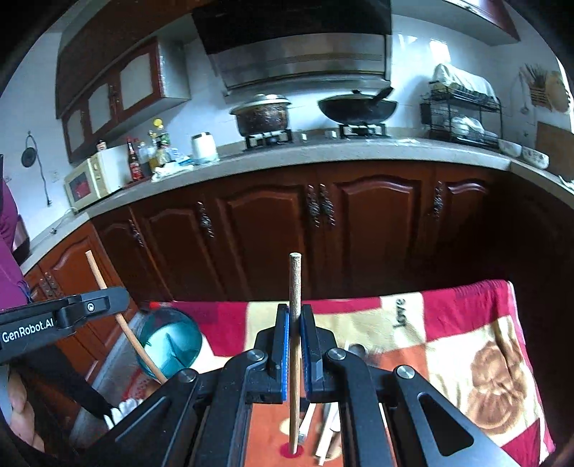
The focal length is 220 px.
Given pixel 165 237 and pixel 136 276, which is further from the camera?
pixel 136 276

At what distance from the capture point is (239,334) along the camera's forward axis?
0.406 metres

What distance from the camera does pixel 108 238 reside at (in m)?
0.891

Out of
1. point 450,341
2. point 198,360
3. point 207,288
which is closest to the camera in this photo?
point 198,360

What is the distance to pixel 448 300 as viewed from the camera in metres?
0.344

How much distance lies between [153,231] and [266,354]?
3.171ft

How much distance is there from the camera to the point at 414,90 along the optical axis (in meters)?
0.816

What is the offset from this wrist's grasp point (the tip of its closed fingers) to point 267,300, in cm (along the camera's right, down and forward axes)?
(-10.1, 16.6, 84.7)

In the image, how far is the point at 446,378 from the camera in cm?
26.1

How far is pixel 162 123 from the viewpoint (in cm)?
106.1

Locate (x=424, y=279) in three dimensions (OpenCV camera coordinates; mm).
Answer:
(574, 104, 815)

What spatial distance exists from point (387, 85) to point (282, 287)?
45.69 inches

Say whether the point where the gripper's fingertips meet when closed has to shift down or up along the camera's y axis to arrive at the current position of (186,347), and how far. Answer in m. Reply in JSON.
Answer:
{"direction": "down", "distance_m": 0.116}

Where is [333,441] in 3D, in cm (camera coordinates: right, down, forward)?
(6.4, 26.6, 22.9)

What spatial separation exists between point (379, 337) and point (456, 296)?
0.599 feet

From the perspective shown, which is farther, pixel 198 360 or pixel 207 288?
pixel 207 288

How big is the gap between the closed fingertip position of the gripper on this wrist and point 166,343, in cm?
30.5

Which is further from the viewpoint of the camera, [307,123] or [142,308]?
[142,308]

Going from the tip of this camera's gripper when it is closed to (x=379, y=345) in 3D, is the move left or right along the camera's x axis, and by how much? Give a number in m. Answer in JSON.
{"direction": "right", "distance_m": 0.159}

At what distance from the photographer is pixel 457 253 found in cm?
72.1

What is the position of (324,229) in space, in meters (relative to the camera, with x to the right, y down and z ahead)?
(0.122, -0.090, 0.750)

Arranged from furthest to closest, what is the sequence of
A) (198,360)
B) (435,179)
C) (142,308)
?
(142,308)
(435,179)
(198,360)

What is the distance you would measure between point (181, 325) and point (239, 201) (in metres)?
0.501

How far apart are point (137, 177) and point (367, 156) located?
1.166m

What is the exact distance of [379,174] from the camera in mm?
623

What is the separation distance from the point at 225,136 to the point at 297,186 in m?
0.748

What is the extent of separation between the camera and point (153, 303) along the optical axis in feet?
1.567
